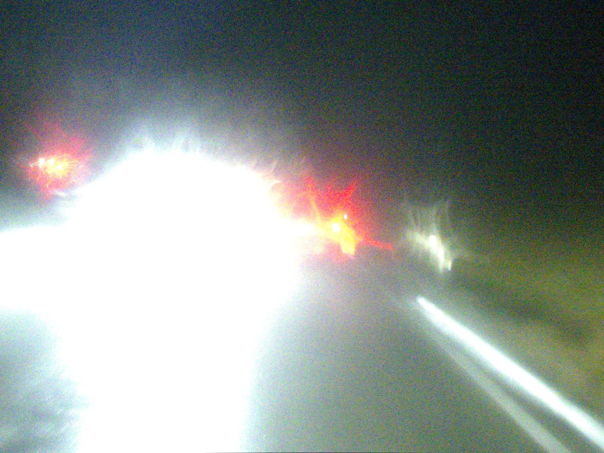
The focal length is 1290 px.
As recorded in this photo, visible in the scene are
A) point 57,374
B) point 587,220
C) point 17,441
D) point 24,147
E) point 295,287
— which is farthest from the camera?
point 24,147

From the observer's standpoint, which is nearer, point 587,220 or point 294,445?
point 294,445

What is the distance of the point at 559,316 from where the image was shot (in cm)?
1529

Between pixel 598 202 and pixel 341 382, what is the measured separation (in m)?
12.5

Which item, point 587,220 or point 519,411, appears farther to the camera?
point 587,220

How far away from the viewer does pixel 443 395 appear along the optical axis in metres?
10.4

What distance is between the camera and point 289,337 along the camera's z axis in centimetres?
1450

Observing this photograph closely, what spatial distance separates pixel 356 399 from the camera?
9958mm

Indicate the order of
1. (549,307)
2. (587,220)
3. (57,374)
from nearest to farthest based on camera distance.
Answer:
(57,374) → (549,307) → (587,220)

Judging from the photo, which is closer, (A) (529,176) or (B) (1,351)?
(B) (1,351)

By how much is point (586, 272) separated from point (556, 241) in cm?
328

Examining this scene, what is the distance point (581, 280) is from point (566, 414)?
815 centimetres

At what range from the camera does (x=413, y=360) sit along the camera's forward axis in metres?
12.5

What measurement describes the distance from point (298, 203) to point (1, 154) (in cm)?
1959

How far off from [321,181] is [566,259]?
773cm

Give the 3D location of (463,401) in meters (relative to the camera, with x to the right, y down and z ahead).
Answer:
(1.27, 1.37, 10.18)

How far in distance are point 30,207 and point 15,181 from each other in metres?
7.30

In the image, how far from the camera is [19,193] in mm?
44503

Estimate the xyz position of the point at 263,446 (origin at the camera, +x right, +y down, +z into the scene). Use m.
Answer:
(-0.24, 1.37, 8.14)

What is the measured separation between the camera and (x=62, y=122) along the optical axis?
44.2m

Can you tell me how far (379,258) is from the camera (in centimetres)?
2659

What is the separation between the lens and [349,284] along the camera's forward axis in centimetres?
2657

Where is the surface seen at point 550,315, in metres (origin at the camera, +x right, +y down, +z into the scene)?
(2.93, 1.05, 15.26)
